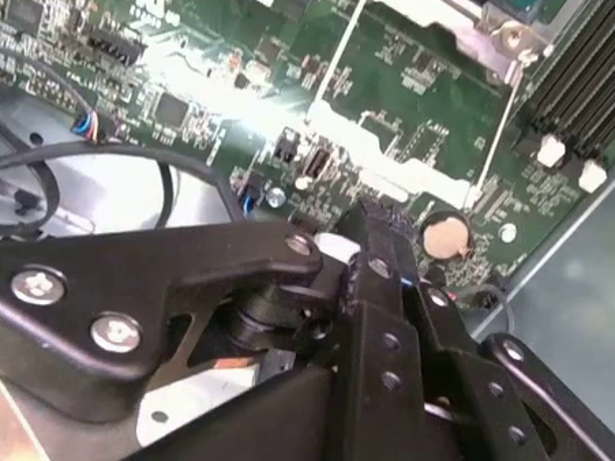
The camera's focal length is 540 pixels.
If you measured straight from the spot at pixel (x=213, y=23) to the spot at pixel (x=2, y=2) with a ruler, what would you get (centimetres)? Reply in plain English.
The direct distance between the spot at pixel (x=213, y=23) and the spot at pixel (x=2, y=2) works out to 7.4 centimetres.
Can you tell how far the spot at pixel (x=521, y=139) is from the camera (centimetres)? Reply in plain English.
Along the camera's viewing axis, the spot at pixel (x=521, y=139) is 19.4 centimetres out.
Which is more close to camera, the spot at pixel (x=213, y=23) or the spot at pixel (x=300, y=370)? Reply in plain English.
Of the two, the spot at pixel (x=213, y=23) and the spot at pixel (x=300, y=370), the one nearest the camera is the spot at pixel (x=300, y=370).
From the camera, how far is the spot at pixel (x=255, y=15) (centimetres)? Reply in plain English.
The spot at pixel (x=255, y=15) has a depth from the camera of 19.6 centimetres.
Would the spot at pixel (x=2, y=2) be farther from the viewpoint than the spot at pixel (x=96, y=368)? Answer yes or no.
yes
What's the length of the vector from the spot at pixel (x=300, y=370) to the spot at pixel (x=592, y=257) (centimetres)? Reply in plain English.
The real-world distance between the spot at pixel (x=300, y=370) and the spot at pixel (x=592, y=257) is approximately 17.7 centimetres.
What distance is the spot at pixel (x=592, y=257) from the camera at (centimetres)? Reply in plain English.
The distance from the camera to the spot at pixel (x=592, y=257) comes out to 21.6 centimetres.
